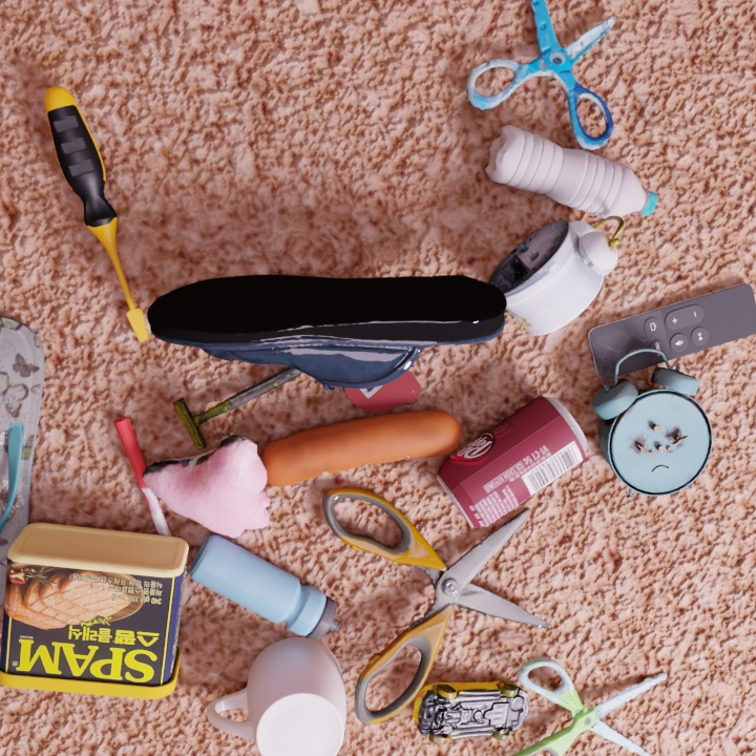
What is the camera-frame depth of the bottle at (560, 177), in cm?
75.9
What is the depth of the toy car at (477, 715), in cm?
82.6
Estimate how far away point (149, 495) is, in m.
0.766
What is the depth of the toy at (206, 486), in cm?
75.4
